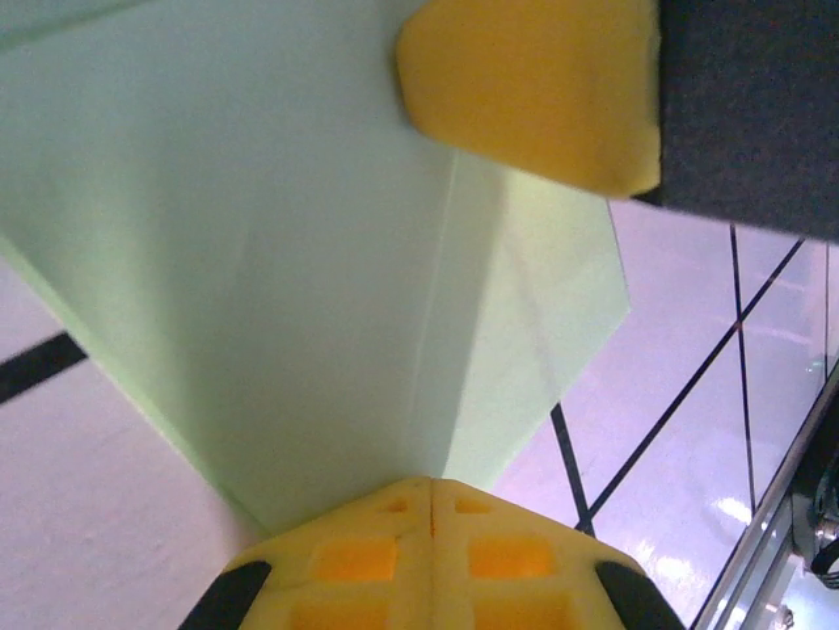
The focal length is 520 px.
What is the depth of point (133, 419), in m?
0.063
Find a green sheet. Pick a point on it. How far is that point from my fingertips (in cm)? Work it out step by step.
Where the fingertips would meet: pixel (424, 507), depth ≈ 9.4 cm
Green sheet: pixel (342, 305), depth ≈ 7.9 cm
Ahead = object depth − fingertip depth = 7.9 − 9.4 = -1.5 cm
Right of the fingertips ≈ -1.3 cm
Down from the fingertips ≈ -3.6 cm
Total distance = √(ahead² + right² + down²) = √((-1.5)² + (-1.3)² + (-3.6)²) = 4.1 cm
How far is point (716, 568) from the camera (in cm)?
20.4
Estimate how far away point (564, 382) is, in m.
0.119
